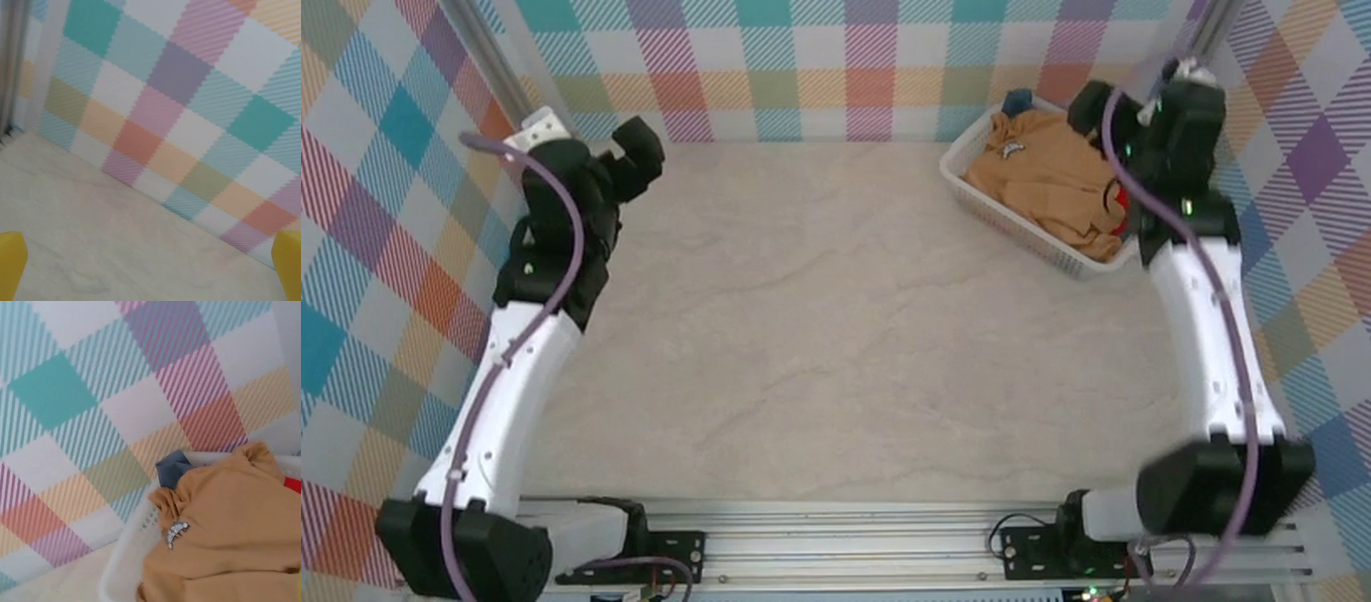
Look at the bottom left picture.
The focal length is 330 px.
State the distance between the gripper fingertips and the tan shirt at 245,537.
29.4cm, roughly.
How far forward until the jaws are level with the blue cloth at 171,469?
About 36.9cm.
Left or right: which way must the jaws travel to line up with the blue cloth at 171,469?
Right, as far as I can tell.
